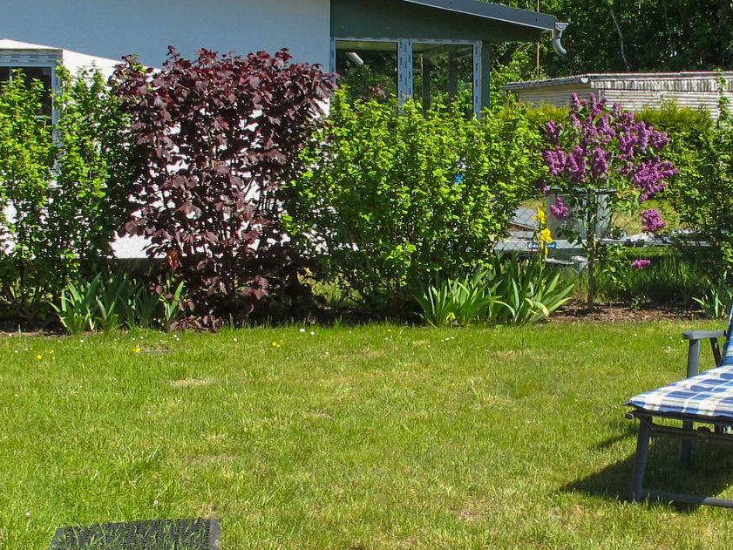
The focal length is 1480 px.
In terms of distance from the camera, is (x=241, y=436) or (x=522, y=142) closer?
(x=241, y=436)

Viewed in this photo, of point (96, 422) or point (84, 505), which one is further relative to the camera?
point (96, 422)

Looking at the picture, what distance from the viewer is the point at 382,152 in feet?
38.6

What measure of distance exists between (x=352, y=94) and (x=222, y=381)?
7.21 m

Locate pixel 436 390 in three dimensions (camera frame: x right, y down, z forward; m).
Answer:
(0.44, 0.73, 9.28)

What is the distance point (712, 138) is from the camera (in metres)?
12.2

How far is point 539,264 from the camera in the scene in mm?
12548

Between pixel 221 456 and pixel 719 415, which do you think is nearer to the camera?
pixel 719 415

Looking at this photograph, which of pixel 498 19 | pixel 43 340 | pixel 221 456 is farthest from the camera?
pixel 498 19

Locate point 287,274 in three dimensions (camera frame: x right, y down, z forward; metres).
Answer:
(-0.65, 0.00, 12.35)

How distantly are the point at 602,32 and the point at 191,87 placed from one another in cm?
3224

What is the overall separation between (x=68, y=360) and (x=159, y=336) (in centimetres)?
120

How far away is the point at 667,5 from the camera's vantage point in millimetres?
40092

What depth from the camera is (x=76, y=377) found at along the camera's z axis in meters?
9.76

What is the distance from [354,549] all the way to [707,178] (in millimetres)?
7074

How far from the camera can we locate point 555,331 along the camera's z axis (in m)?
11.7

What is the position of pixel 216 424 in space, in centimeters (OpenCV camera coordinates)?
(-83, 84, 829)

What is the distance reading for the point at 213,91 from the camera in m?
11.9

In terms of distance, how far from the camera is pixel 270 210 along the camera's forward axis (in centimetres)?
1226

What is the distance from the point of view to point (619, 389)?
9.15 m

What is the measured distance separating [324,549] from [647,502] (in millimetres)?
1567

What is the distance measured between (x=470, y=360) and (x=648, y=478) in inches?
135

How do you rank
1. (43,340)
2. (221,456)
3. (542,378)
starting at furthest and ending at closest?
(43,340) → (542,378) → (221,456)
